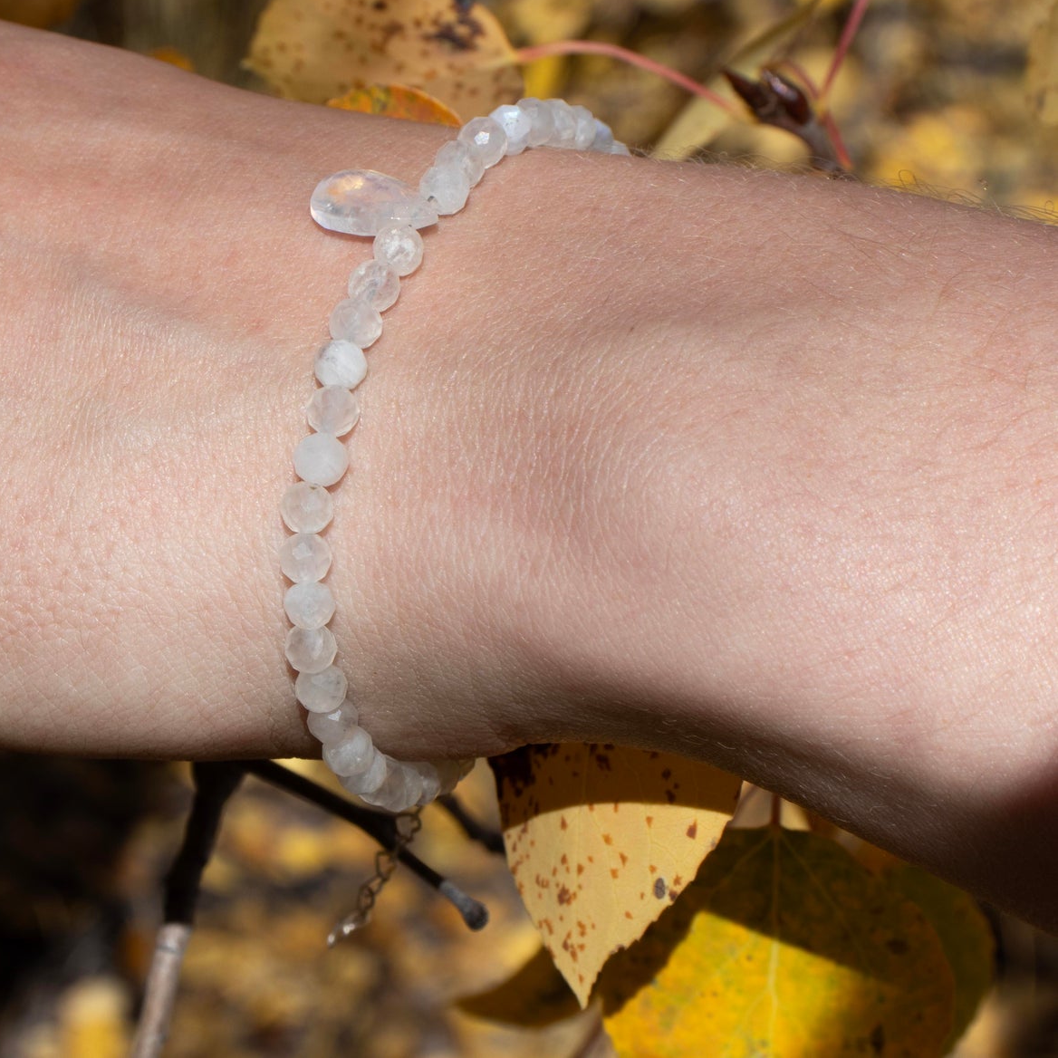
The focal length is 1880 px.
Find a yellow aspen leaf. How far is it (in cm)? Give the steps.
Pixel: (384, 41)
Endpoints: (258, 25), (513, 54)
Span in pixels = sqrt((513 - 258)^2 + (54 - 25)^2) = 257 px
Actual span: about 2.5 cm
Depth = focal length * actual span / span in pixels = 1880 * 2.5 / 257 = 18.3 cm
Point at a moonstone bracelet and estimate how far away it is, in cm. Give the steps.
Pixel: (338, 418)
Endpoints: (322, 758), (475, 120)
Span in pixels = sqrt((475 - 322)^2 + (758 - 120)^2) = 656 px
Actual span: about 5.2 cm
Depth = focal length * actual span / span in pixels = 1880 * 5.2 / 656 = 14.9 cm
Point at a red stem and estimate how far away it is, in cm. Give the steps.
Pixel: (625, 58)
Endpoints: (517, 51), (737, 108)
Span in pixels = sqrt((737 - 517)^2 + (108 - 51)^2) = 227 px
Actual span: about 2.2 cm
Depth = focal length * actual span / span in pixels = 1880 * 2.2 / 227 = 18.2 cm
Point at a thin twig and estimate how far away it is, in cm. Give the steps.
Pixel: (373, 829)
Endpoints: (261, 758), (489, 916)
Span in pixels = sqrt((489 - 261)^2 + (916 - 758)^2) = 277 px
Actual span: about 2.5 cm
Depth = focal length * actual span / span in pixels = 1880 * 2.5 / 277 = 17.0 cm
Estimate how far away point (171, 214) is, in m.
0.158
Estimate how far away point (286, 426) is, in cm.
14.9
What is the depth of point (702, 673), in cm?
13.4
